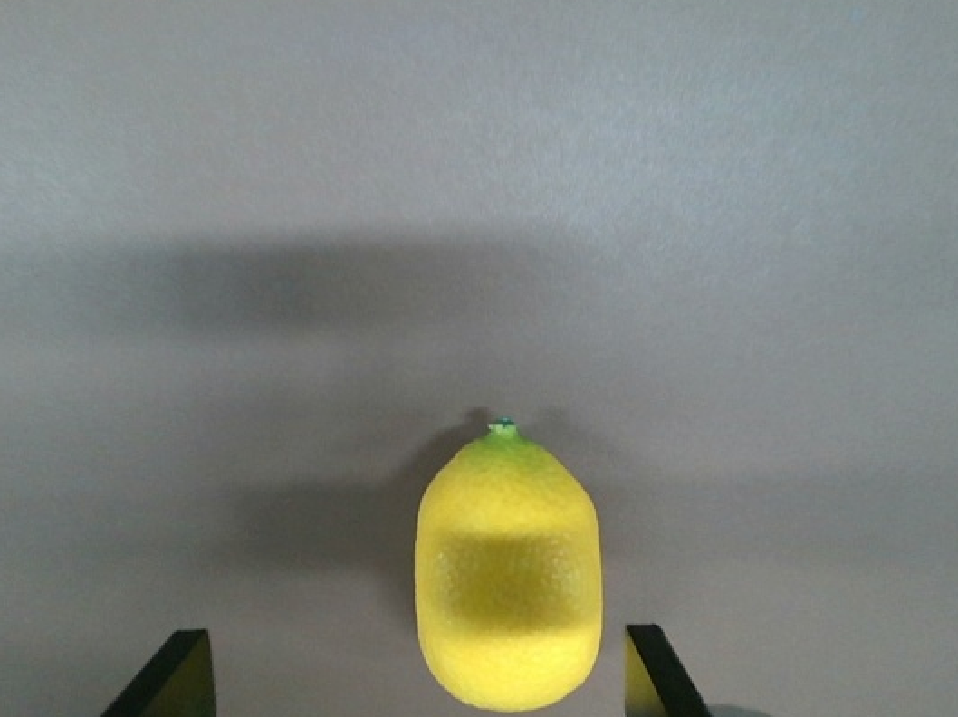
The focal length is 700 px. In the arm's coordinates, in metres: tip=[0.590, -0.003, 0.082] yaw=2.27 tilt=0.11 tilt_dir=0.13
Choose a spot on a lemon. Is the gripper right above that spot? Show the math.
Lemon: pixel (507, 564)
Going straight down, the gripper lands at: (433, 566)
Gap right in the image ≈ 0.021 m
Gap up in the image ≈ 0.003 m
Image right, in the arm's axes = (cos(yaw), sin(yaw)) = (cos(2.27), sin(2.27)) = (-0.644, 0.765)
Image up, in the arm's axes = (-sin(yaw), cos(yaw)) = (-0.765, -0.644)
Move = gap right * image right + gap up * image up = 0.021 * (-0.644, 0.765) + 0.003 * (-0.765, -0.644) = (-0.016, 0.014) m
New position = tip + move = (0.590, -0.003) + (-0.016, 0.014) = (0.574, 0.011) m
Distance to move = sqrt((-0.016)^2 + 0.014^2) = 0.021 m
Lined up (within 0.02 m)? 0.021 >= 0.02, so no
